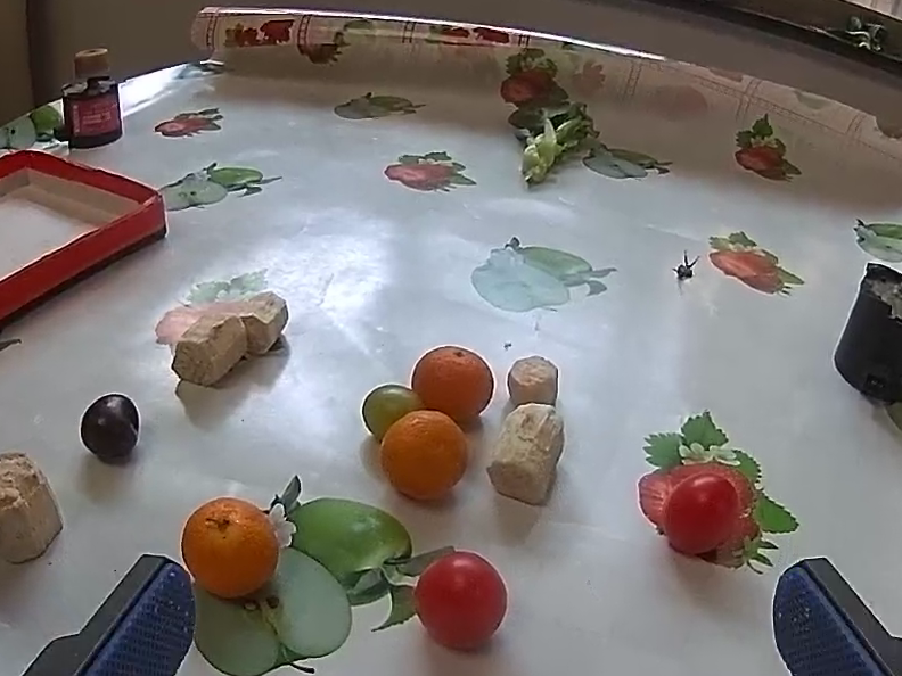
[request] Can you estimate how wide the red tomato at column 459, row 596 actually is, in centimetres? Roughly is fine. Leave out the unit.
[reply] 3
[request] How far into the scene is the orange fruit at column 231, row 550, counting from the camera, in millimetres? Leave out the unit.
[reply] 218
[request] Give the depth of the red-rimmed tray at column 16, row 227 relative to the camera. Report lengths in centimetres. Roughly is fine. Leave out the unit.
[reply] 43
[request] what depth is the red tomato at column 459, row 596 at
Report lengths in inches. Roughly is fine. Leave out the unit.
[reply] 8
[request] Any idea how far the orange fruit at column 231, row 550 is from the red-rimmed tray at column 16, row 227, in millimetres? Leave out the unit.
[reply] 372
